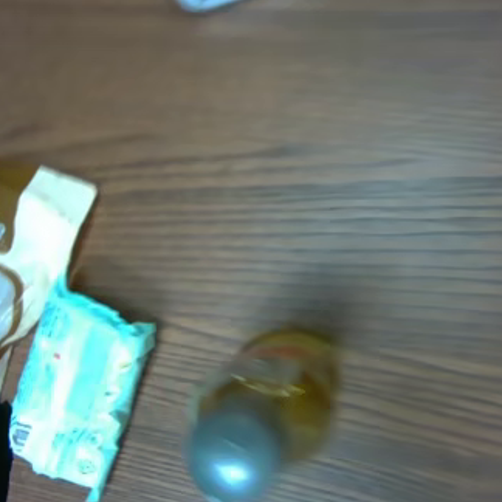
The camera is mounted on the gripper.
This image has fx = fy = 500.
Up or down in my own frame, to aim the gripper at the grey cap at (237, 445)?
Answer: Down
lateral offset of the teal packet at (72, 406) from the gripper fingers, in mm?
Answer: 128 millimetres to the left
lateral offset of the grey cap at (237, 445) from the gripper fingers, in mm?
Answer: 11 millimetres to the left
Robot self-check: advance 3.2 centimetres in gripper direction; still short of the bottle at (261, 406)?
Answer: Yes
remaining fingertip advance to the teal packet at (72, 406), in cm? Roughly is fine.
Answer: Around 17 centimetres
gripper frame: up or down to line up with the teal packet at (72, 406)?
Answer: Down
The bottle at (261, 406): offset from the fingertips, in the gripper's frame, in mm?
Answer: 5 millimetres to the left; 45 millimetres down; 53 millimetres forward
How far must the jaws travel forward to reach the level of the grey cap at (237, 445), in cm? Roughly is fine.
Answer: Around 4 centimetres
